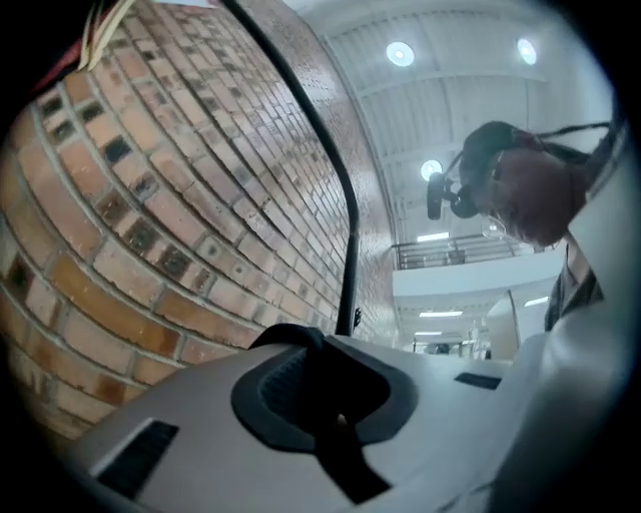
Looking at this photo, is pixel <421, 183> or pixel <385, 230> farther from where the picture was taken?
Answer:
pixel <421, 183>
Judging by depth only, is the thin pole @ <344, 177> nearer to the viewer than pixel <356, 154>? Yes or no?
Answer:
yes
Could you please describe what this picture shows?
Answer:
A fisheye view shows a pale surface with a dark-rimmed opening and a black strap in front, a brick wall with a curved-looking black pole on the left, and a person wearing glasses and headgear on the right beneath a high white ceiling with round lights.
Determine whether pixel <212, 350> is positioned at a distance of less than 51 centimetres from the camera. Yes or no?
Answer:
yes
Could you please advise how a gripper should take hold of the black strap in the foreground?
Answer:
Pinch the strap gently across its flat sides and lift it slowly, in case it is attached.
Relative to the camera, is pixel <367, 180> nearer than pixel <261, 199>? Yes or no?
Answer:
no
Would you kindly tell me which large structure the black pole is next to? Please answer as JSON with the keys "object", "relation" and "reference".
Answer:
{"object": "black pole", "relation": "next to", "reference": "brick wall"}
